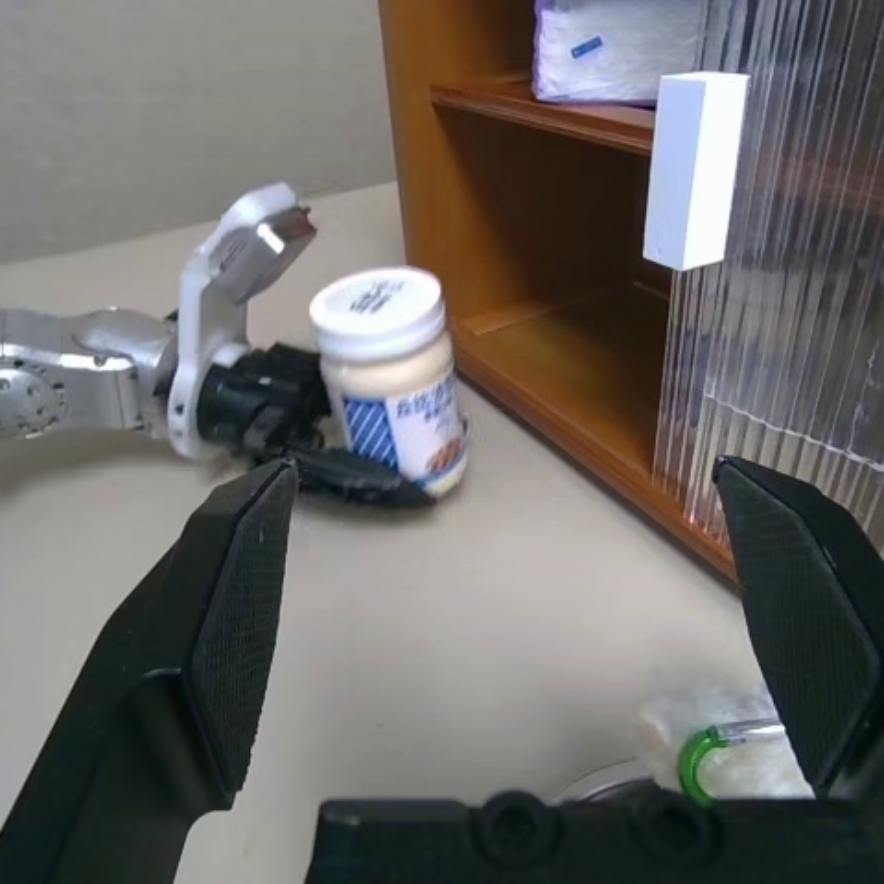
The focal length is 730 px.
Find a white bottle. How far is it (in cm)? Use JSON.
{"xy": [385, 345], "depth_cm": 28.7}
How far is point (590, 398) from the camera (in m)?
0.371
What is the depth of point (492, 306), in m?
0.449
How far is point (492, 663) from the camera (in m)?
0.286
